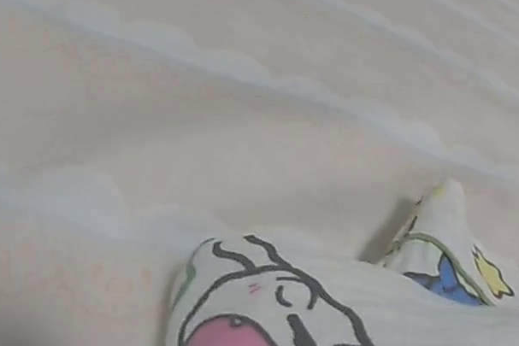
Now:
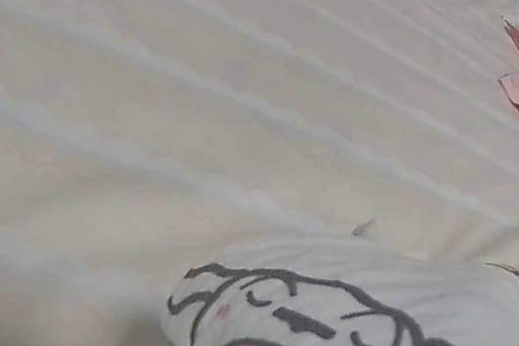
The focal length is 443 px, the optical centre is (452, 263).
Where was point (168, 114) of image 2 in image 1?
[278, 23]
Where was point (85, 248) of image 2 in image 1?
[209, 204]
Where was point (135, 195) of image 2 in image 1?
[265, 124]
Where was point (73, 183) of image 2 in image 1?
[166, 107]
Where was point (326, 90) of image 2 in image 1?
[436, 13]
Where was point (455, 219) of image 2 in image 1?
out of view
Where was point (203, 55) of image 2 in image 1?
out of view
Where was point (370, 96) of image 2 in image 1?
[478, 24]
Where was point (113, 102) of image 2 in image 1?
[200, 4]
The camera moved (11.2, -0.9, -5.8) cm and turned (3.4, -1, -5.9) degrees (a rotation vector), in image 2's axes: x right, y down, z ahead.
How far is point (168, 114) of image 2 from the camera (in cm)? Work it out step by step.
Match in image 1: (278, 23)
Lens distortion: too large to triangulate
Depth by eye ≈ 23.4 cm
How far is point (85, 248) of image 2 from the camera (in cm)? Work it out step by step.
Match in image 1: (209, 204)
Lens distortion: too large to triangulate
Depth by eye ≈ 17.6 cm
